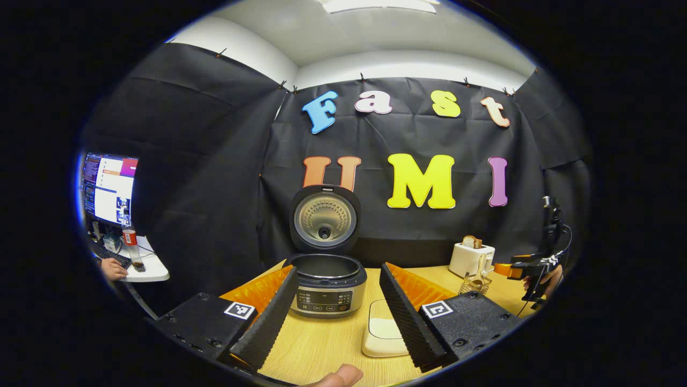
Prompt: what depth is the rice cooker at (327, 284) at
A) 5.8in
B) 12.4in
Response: B

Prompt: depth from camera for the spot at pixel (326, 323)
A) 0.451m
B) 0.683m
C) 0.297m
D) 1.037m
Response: C

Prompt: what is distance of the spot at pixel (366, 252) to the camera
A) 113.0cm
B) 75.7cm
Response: B

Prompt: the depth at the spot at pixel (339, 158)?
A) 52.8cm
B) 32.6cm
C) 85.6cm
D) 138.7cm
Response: C

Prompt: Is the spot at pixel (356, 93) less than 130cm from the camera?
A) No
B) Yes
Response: B

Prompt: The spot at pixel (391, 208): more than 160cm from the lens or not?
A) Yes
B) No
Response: B

